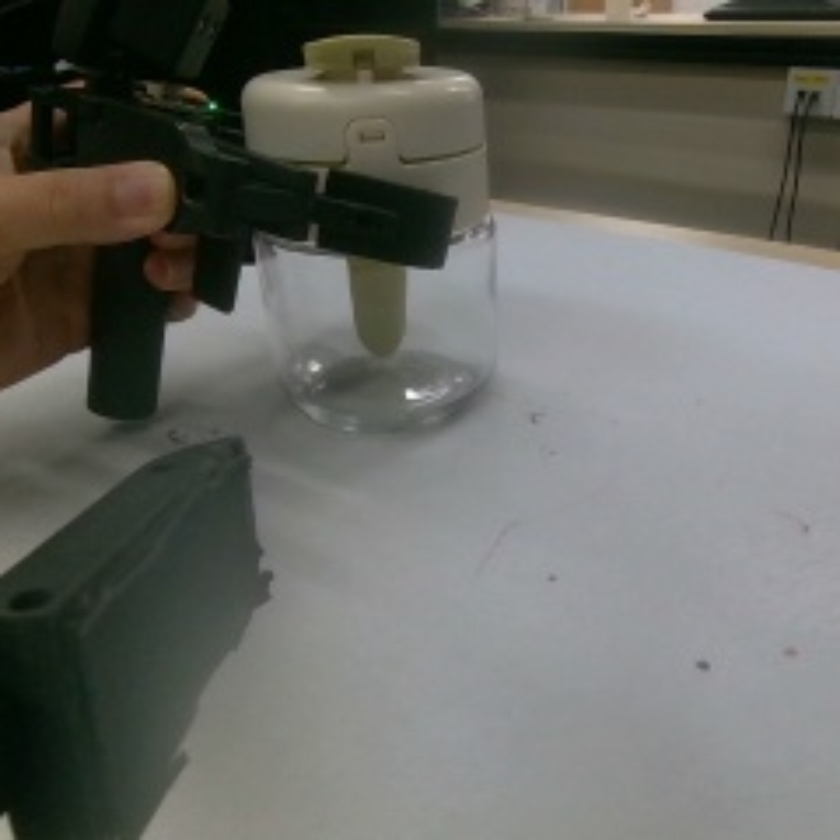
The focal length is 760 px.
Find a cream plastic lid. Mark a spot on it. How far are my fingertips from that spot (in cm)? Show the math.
Where the fingertips would meet: pixel (580, 477), depth ≈ 11.2 cm
Cream plastic lid: pixel (376, 113), depth ≈ 22.2 cm
Forward = object depth − fingertip depth = 22.2 − 11.2 = 11.0 cm
Right of the fingertips ≈ -5.1 cm
Down from the fingertips ≈ -9.8 cm
Distance = √(forward² + right² + down²) = √(11.0² + (-5.1)² + (-9.8)²) = 15.6 cm
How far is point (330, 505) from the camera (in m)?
0.238
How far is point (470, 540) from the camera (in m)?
0.222
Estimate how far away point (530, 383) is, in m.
0.307
